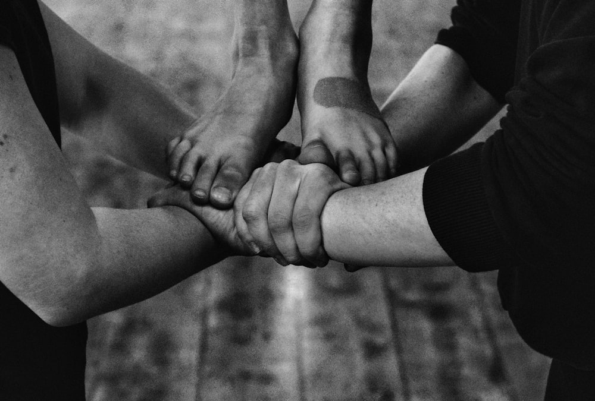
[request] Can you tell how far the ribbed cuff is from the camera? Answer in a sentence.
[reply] That's 84.1 cm.
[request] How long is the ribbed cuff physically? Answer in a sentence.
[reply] That's around 11.0 cm.
